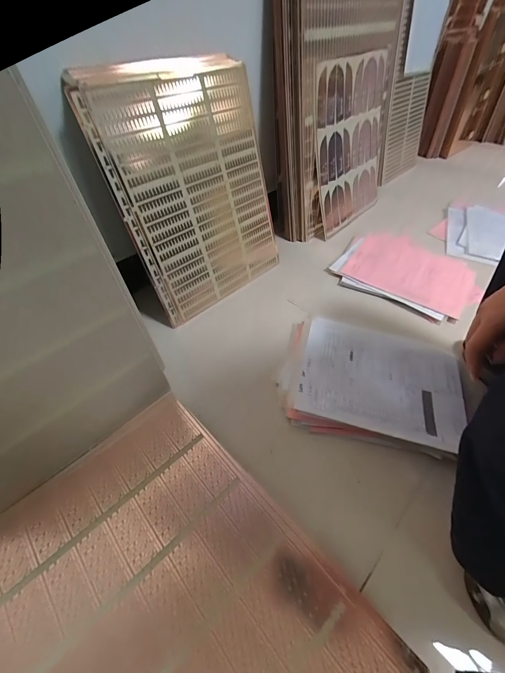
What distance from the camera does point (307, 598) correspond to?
35.8cm

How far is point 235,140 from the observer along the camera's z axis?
618mm

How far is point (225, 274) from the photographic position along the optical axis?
2.357ft

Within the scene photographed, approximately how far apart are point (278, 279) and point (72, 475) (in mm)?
590

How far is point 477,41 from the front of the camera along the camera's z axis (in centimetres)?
125.4

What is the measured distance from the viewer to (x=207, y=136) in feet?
1.89

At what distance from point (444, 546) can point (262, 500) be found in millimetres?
274

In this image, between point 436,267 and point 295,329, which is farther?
point 436,267

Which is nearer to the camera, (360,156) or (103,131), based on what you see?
(103,131)

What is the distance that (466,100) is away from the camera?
58.06 inches

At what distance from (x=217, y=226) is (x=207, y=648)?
0.68 metres

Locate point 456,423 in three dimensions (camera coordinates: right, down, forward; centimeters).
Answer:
(36.3, 15.5, 52.4)

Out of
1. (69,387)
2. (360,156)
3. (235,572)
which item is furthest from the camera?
(360,156)

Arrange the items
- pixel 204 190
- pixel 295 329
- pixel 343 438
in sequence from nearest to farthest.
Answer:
pixel 343 438 < pixel 204 190 < pixel 295 329

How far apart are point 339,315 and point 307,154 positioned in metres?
0.45

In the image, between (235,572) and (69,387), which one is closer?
(235,572)

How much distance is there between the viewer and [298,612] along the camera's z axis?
35.0 centimetres

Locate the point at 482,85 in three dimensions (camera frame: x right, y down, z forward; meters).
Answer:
(1.127, -1.233, 1.448)

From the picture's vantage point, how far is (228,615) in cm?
35.2

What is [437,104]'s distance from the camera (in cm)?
153.3

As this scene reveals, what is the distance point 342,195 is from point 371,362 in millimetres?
636

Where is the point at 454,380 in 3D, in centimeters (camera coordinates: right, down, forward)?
(39.3, 8.6, 57.3)

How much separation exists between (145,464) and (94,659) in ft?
0.69
